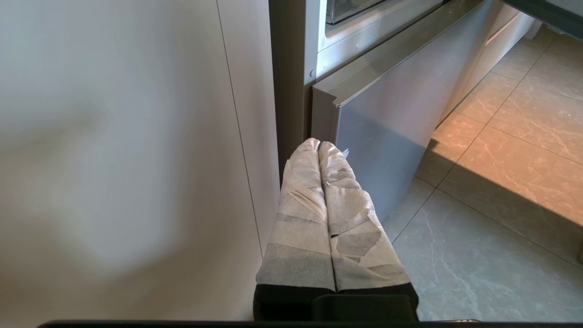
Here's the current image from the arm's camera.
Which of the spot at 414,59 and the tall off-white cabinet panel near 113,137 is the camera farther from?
the spot at 414,59
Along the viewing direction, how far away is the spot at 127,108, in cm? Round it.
26 cm
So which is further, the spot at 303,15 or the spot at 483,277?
the spot at 483,277
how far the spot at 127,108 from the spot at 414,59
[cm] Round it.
45 cm
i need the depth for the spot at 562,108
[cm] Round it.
161 cm
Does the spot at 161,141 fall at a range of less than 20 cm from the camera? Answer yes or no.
no
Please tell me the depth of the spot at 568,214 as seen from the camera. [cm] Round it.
118 cm
